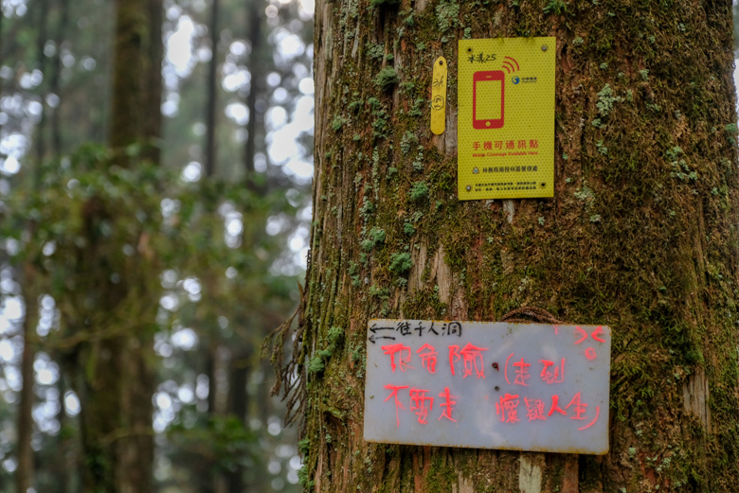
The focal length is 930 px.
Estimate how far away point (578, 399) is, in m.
1.115
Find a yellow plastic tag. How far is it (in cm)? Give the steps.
Pixel: (506, 117)
Opposite edges: (504, 197), (508, 38)
Span in the image = √((508 - 504)² + (197 - 38)²) = 159 px
Physical span ≈ 20.0 cm
Depth = focal length · physical span / span in the image = 930 · 20.0 / 159 = 117.0 cm
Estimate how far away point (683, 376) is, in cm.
112.4
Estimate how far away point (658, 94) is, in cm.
116.5
